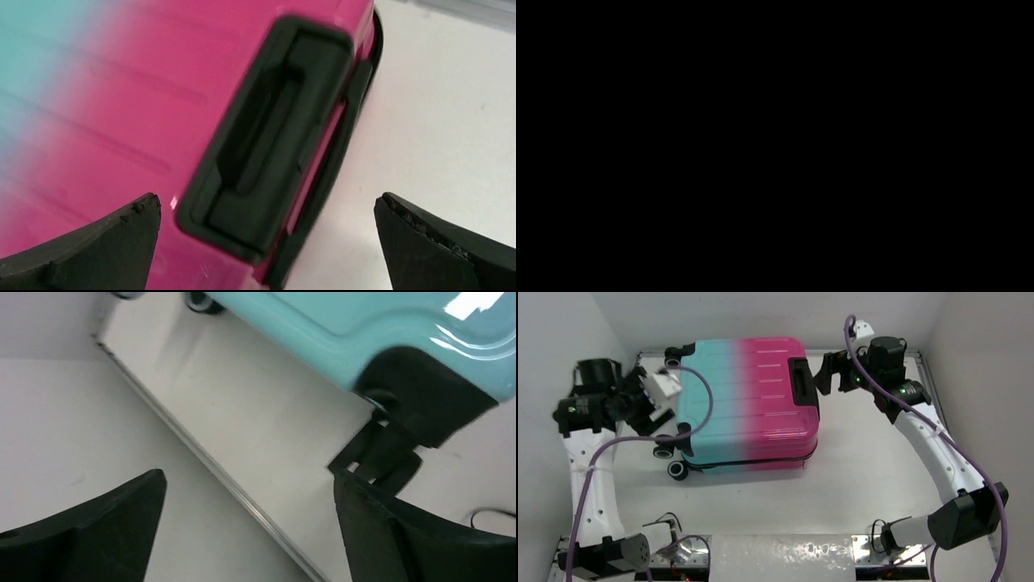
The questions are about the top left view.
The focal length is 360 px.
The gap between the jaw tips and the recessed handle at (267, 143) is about 4.2 inches.
